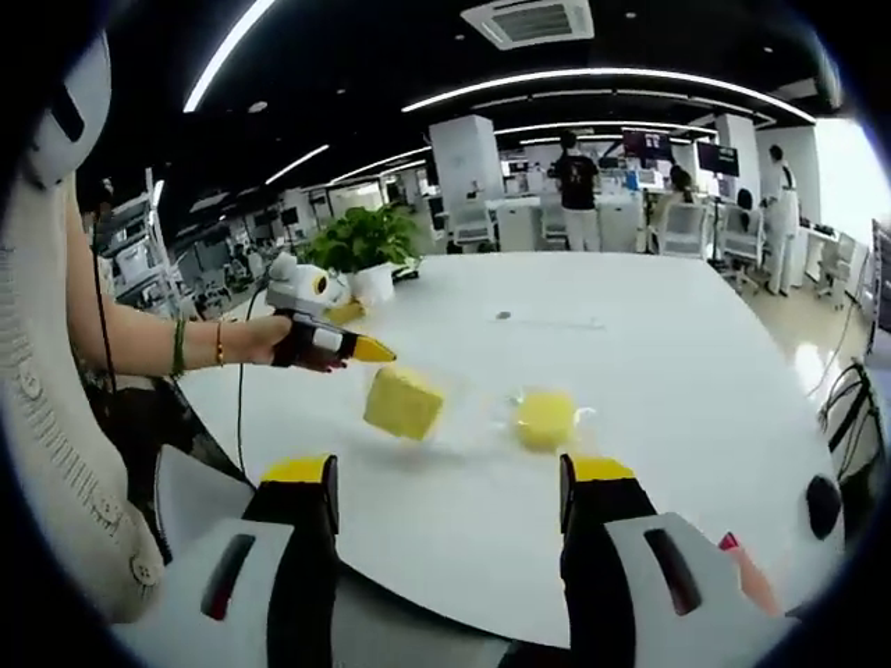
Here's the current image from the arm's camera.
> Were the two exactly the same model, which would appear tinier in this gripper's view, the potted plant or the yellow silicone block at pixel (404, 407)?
the potted plant
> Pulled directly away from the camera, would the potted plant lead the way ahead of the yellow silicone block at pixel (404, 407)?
yes
